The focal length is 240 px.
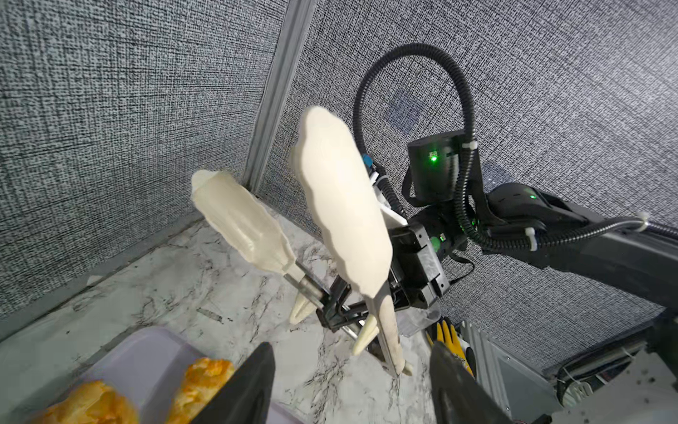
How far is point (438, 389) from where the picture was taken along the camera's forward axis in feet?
0.239

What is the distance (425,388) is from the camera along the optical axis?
0.465 metres

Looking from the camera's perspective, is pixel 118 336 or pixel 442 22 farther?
pixel 442 22

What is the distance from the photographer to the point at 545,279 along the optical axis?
0.550 meters

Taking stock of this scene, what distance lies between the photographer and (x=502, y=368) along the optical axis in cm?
59.8

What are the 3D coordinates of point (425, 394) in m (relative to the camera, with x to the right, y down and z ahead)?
(0.172, 0.338, 0.457)

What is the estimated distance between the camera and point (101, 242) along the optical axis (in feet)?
1.254

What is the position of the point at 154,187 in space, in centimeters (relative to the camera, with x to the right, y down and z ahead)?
(-31.3, -3.9, 42.3)

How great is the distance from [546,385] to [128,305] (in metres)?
0.990

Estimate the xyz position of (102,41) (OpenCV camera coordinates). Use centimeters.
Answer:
(-24.8, -16.7, 26.8)

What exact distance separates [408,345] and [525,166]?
1.415 feet

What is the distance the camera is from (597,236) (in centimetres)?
20.3

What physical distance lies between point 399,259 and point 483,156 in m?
0.401

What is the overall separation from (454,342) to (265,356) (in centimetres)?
60.0

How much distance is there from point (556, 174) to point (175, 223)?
2.510 feet

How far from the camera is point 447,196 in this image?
244 millimetres

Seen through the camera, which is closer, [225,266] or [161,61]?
[161,61]

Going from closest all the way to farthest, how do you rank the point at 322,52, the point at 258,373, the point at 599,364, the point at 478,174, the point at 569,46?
the point at 258,373, the point at 478,174, the point at 569,46, the point at 322,52, the point at 599,364

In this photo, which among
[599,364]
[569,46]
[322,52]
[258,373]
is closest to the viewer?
[258,373]

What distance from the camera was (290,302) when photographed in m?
0.471

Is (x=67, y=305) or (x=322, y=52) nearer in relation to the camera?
(x=67, y=305)

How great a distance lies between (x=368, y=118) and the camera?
53.6 cm

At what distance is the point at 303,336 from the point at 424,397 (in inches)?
10.36
